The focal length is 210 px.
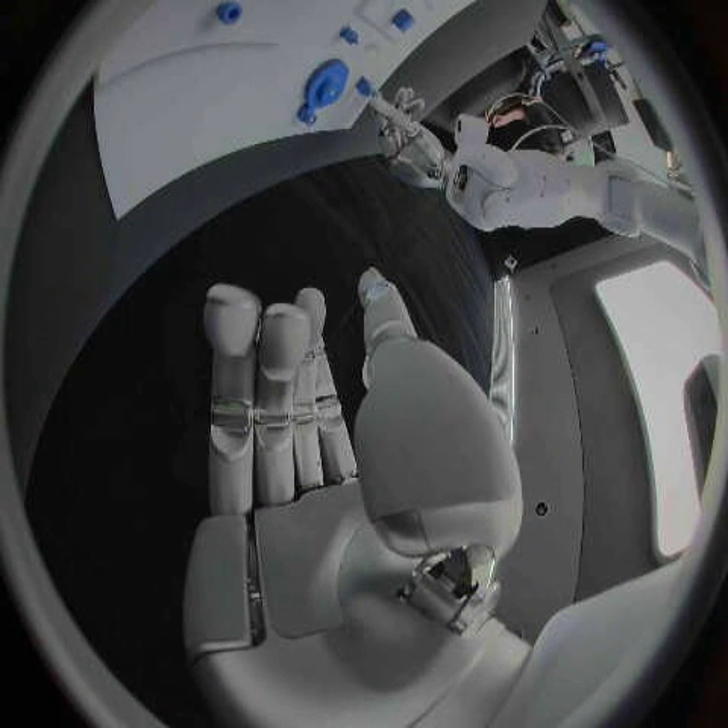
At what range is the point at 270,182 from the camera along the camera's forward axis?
11.48 inches

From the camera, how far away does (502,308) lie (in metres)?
2.150

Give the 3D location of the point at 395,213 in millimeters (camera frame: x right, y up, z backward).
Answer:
(216, 698, -1065)

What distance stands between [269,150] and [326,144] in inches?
6.17

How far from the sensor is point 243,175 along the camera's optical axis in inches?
8.53

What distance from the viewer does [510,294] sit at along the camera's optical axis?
85.28 inches

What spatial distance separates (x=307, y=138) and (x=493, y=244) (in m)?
3.004

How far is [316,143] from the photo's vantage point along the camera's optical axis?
11.23 inches

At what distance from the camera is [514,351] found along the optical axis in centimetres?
167.0

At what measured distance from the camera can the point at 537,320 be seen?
1.604 m

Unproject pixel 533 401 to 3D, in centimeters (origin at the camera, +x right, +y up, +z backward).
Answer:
(138.4, -24.7, -125.8)

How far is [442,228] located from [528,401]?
4.428 ft

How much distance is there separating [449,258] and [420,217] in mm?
406

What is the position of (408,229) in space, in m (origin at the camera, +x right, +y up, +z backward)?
(0.312, 0.655, -1.141)

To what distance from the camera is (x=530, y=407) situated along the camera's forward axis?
1.253 m

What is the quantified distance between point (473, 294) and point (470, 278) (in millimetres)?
150

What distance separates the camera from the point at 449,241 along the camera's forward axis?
61.87 inches

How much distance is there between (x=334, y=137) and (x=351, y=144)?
3.94 inches
